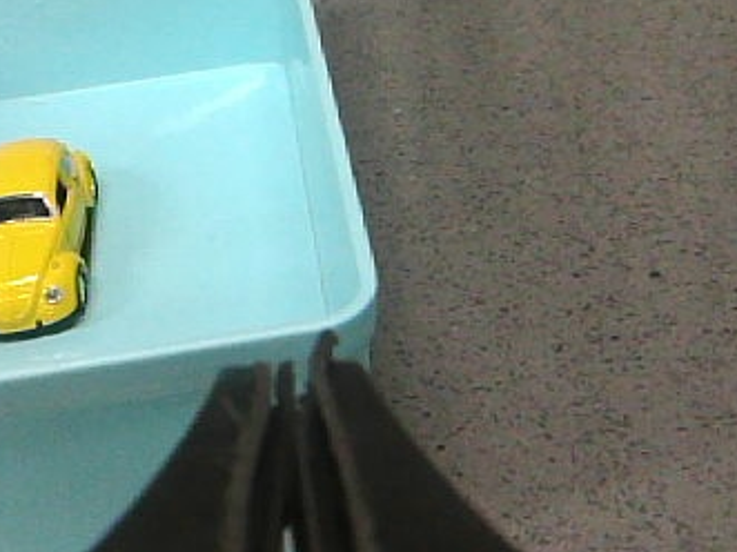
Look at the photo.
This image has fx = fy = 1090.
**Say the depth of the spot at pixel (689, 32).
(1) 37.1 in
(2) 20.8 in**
(2) 20.8 in

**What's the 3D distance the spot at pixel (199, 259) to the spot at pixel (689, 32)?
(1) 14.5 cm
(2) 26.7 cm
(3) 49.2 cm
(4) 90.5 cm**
(2) 26.7 cm

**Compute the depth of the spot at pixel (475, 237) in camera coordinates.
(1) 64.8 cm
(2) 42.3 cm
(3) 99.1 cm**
(2) 42.3 cm

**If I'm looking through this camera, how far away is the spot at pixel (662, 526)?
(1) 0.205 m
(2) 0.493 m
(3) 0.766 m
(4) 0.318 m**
(4) 0.318 m

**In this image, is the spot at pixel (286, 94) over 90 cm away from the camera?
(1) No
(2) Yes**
(1) No

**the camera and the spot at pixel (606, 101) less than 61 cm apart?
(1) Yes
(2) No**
(1) Yes

